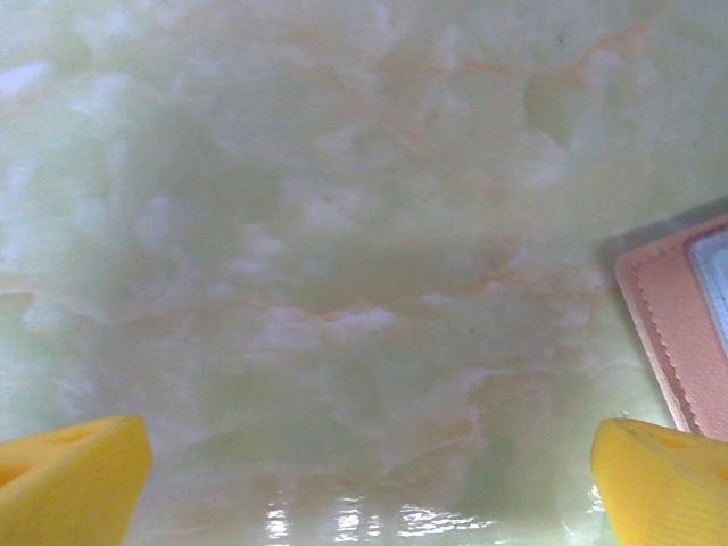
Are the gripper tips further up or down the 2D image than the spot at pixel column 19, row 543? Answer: The gripper tips are further up in the 2D image.
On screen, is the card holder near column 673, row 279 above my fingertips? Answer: Yes.
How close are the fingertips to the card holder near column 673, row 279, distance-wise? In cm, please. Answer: Around 8.5 centimeters, I'd say.
